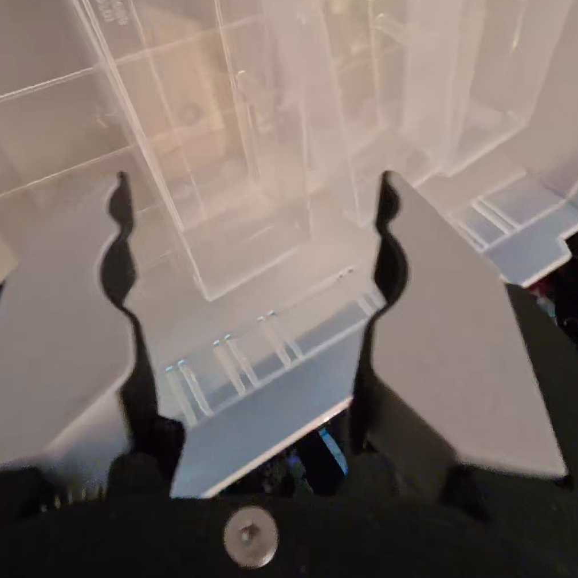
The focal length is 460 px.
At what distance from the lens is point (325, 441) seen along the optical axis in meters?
1.691

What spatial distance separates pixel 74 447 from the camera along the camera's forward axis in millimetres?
65

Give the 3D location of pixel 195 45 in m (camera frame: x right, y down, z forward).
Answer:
(-0.034, -0.088, 0.151)

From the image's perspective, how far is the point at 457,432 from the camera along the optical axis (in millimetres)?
70

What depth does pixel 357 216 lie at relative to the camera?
24.7cm

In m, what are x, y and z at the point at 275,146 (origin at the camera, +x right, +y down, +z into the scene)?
(-0.007, -0.070, 0.212)

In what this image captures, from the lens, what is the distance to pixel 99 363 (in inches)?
2.89

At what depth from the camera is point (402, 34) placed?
201mm

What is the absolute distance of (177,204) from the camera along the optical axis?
0.666 ft

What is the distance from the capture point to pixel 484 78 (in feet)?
0.816

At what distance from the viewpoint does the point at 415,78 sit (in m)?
0.228

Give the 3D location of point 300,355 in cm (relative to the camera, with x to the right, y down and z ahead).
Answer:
(0.4, 2.6, 21.4)
